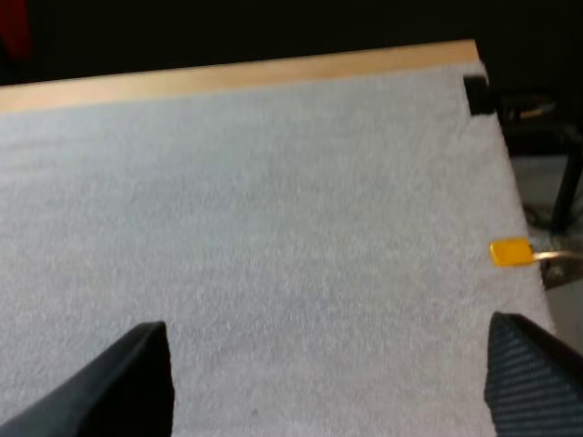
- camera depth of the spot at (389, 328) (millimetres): 500
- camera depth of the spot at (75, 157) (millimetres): 725
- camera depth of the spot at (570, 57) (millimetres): 744
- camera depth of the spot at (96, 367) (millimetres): 88
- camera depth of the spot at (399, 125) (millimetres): 671
